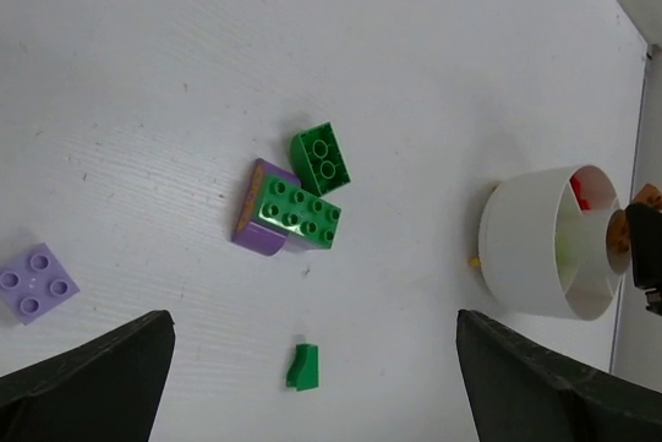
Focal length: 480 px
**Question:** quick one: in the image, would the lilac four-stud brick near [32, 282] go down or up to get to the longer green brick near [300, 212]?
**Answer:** Up

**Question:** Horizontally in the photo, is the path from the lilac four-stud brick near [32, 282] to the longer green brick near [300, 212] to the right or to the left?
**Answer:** Right

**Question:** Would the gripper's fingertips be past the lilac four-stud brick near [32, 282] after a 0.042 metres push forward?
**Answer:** No

